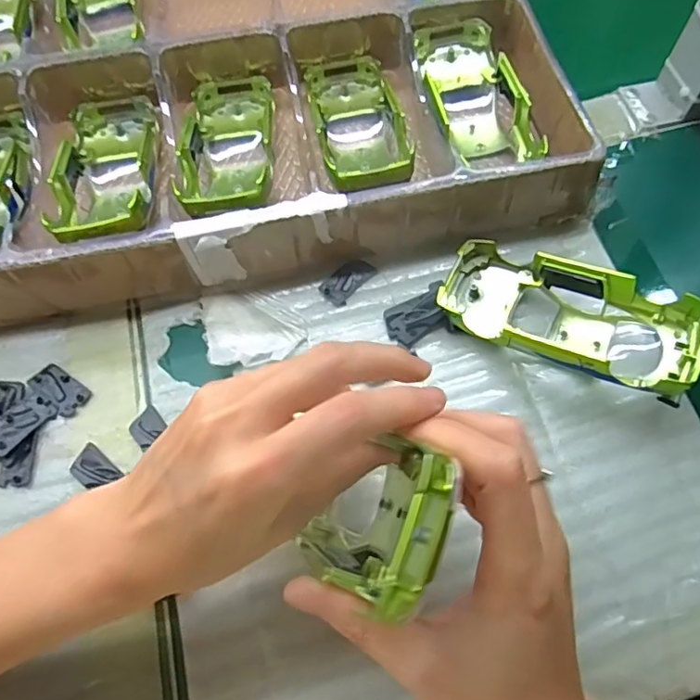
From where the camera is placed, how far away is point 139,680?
0.862 feet

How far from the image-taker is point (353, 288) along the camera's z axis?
0.332m

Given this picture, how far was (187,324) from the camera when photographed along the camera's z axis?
0.331 metres

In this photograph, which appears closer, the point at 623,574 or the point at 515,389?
the point at 623,574

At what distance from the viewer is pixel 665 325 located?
0.292 m

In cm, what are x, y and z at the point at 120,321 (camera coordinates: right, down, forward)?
(-13.3, -1.7, 33.5)

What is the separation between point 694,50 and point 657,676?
14.20 inches

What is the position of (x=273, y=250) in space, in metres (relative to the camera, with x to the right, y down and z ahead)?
(-0.042, -0.055, 0.312)

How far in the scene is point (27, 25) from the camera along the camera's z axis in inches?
15.75

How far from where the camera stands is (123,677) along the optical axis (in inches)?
10.39

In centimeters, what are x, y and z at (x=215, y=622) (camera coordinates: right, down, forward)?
(-6.1, 12.5, 26.8)

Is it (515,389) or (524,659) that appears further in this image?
(515,389)

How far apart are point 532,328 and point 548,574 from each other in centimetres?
16.6

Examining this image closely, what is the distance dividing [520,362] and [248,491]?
0.186 metres

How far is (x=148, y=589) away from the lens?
0.682 ft

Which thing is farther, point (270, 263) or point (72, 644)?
point (270, 263)

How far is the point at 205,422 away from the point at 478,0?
34.0 centimetres

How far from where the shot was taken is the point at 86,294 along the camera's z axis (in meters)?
0.326

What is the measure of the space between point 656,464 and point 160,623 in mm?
252

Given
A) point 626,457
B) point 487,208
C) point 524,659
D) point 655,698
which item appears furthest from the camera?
point 487,208

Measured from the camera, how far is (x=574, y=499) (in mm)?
280

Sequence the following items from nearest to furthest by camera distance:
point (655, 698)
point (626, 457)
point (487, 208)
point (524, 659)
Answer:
point (524, 659) → point (655, 698) → point (626, 457) → point (487, 208)

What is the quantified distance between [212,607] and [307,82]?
1.069 feet
